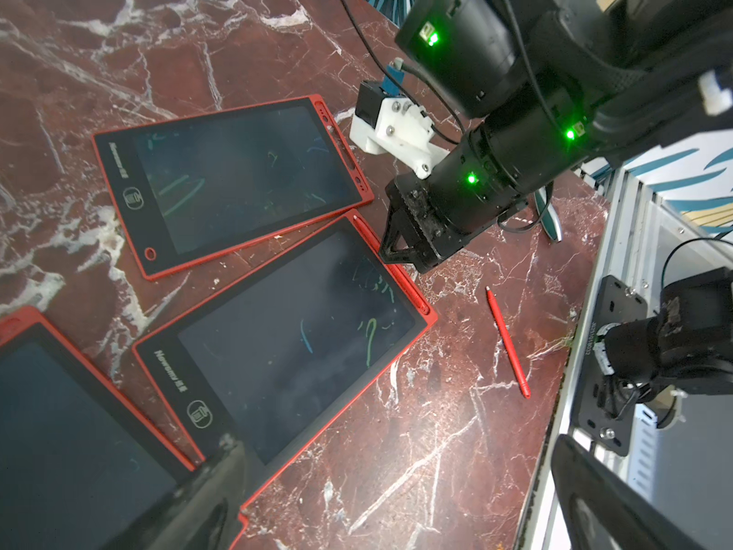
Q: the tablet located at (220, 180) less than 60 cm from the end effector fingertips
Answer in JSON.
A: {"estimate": true}
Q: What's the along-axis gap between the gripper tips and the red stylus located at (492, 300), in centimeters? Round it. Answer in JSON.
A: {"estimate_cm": 24}
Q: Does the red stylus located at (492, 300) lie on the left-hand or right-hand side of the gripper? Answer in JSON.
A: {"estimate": "right"}
